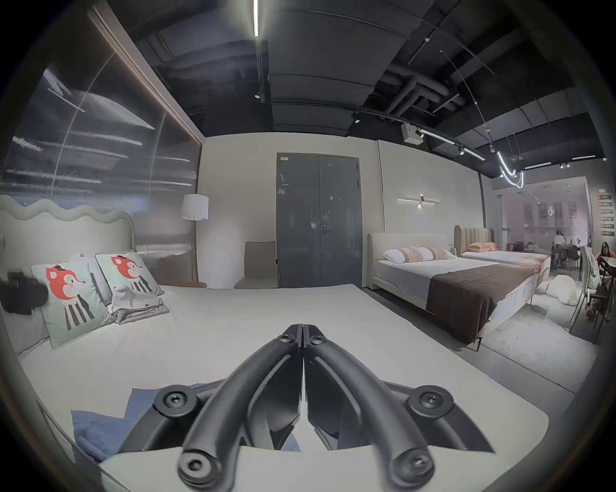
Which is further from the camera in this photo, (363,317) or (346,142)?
(346,142)

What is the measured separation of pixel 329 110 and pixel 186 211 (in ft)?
8.04

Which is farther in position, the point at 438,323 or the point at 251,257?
the point at 251,257

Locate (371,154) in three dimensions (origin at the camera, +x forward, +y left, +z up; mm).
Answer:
(3016, -1196, 1733)

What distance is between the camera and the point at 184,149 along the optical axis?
209.5 centimetres

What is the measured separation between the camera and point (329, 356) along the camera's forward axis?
0.08 m

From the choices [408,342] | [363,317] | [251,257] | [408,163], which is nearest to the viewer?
[408,342]

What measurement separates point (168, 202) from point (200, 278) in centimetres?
137.7

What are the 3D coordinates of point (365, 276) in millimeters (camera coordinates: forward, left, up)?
(3097, -1018, -516)

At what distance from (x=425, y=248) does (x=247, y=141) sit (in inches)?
141.02

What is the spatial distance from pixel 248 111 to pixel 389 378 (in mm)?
3932

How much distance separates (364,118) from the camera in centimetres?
296.5

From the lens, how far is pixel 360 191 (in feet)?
9.91

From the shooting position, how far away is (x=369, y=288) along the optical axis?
3.00 metres

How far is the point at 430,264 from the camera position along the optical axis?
2.18 metres

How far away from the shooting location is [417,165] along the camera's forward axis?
3126 mm

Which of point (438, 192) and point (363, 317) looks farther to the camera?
point (438, 192)

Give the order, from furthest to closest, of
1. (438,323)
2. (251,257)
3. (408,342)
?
(251,257)
(438,323)
(408,342)

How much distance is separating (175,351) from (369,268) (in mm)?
2989

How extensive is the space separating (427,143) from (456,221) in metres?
1.93

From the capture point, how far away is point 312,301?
1.06 metres

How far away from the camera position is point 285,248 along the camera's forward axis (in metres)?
2.90

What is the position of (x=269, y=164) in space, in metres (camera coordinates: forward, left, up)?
(2.802, 0.643, 1.378)
